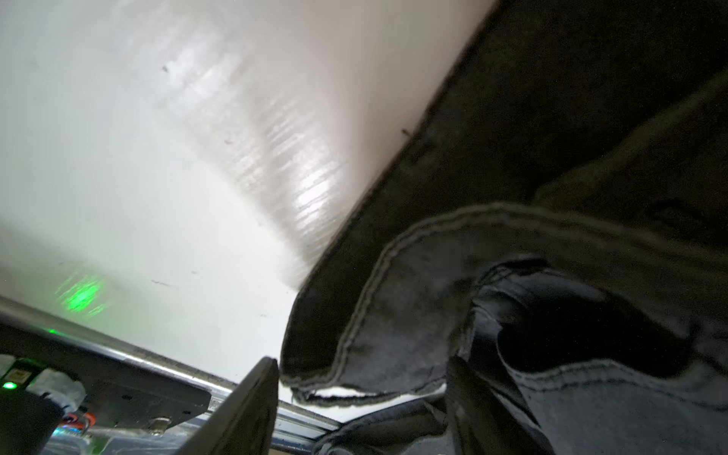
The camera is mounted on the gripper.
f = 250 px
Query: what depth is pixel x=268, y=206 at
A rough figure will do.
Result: 10 cm
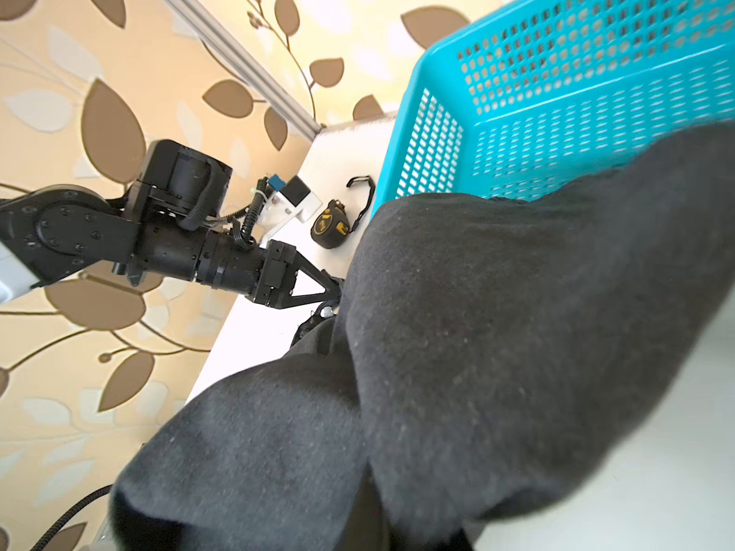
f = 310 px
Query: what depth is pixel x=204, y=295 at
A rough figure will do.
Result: 71 cm
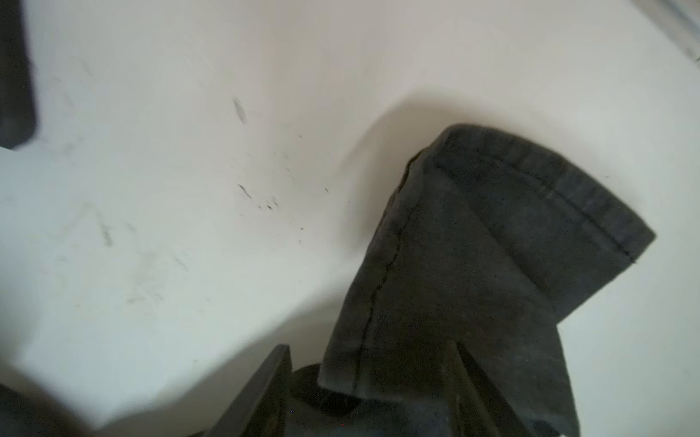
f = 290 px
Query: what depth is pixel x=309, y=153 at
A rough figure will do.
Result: 16 cm
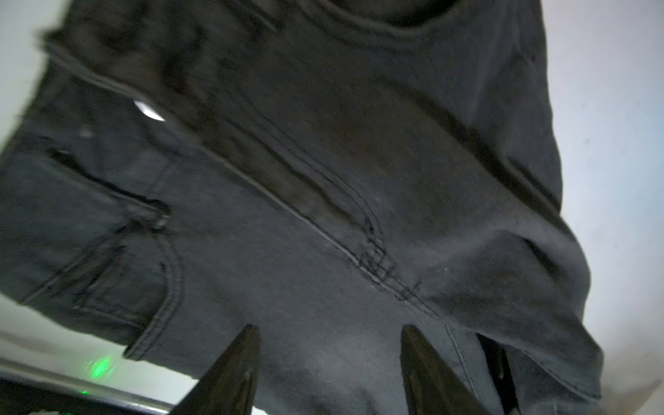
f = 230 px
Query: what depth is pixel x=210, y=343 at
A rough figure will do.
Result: 17 cm
